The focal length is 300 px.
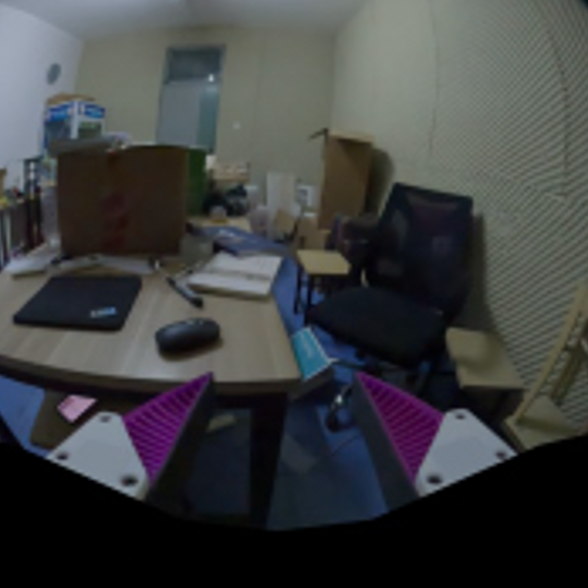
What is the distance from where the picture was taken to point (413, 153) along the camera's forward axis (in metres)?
1.721

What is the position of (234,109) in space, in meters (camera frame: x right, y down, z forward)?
(-0.758, -2.402, 3.285)

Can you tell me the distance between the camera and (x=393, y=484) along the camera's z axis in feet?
0.268

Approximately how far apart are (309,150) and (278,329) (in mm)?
3741

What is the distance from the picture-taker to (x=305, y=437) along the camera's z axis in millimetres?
1072

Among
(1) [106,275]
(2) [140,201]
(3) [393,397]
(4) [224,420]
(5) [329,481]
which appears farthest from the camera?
(4) [224,420]

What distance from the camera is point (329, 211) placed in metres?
2.297

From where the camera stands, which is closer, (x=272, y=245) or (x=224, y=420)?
(x=272, y=245)

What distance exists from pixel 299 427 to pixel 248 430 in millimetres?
204

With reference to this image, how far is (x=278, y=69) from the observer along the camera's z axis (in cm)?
313.0

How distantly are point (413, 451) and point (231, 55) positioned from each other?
4391 mm

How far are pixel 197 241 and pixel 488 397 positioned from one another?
1.314 meters

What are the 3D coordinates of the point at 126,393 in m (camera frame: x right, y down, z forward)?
(-0.227, 0.145, 0.346)

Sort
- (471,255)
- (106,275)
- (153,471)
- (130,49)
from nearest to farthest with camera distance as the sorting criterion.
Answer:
(153,471)
(106,275)
(471,255)
(130,49)

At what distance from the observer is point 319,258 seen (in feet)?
5.972

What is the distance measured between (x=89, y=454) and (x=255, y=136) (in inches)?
159.15

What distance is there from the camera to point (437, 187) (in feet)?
4.972

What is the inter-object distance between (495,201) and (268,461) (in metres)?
1.333

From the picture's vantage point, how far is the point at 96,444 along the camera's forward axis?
0.073 m

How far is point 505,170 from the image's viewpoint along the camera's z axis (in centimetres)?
96.4

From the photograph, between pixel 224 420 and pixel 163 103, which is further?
pixel 163 103

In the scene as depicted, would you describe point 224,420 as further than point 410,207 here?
No

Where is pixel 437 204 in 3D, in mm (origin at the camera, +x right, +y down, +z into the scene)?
(711, -419, 1279)
